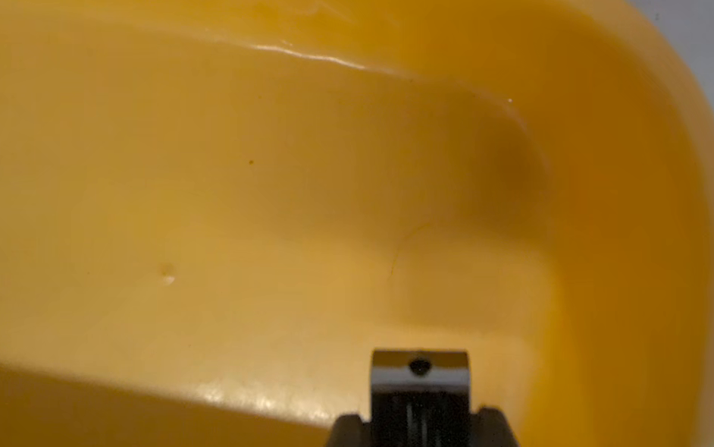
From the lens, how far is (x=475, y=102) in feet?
0.454

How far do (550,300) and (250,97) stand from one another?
0.332ft

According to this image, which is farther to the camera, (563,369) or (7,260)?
(7,260)

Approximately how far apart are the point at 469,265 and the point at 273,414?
71mm

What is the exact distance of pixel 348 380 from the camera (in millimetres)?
158

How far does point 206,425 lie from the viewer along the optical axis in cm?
16.6

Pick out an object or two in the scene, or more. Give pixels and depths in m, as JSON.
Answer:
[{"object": "red flash drive", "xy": [421, 444], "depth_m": 0.078}]

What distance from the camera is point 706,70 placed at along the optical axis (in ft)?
0.436

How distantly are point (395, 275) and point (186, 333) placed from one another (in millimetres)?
63

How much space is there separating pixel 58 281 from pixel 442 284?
0.112m

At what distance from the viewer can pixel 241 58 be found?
145 millimetres

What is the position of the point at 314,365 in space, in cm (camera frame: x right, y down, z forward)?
(-1.1, 3.8, 15.8)

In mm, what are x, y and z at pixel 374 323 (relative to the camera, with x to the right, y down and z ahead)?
(6, 26, 154)

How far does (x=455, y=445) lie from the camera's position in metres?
0.077

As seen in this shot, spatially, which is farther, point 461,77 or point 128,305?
point 128,305

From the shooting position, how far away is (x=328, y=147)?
14.6 centimetres

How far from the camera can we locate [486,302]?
149 millimetres

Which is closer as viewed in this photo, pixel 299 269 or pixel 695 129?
pixel 695 129
